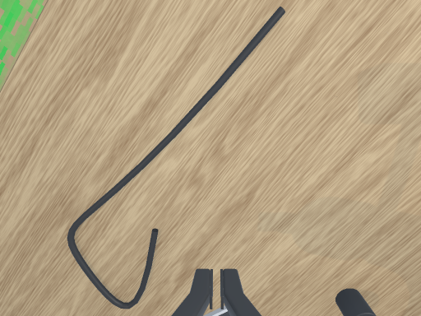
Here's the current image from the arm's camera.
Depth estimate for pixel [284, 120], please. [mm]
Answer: Looks like 209 mm.
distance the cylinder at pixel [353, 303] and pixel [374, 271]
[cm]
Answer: Looks like 4.1 cm.
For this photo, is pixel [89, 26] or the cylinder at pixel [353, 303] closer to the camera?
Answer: Pixel [89, 26].
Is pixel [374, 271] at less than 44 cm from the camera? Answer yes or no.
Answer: yes
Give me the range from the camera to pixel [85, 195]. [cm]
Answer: Its depth is about 22.8 cm.
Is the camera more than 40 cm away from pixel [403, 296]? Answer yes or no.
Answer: no
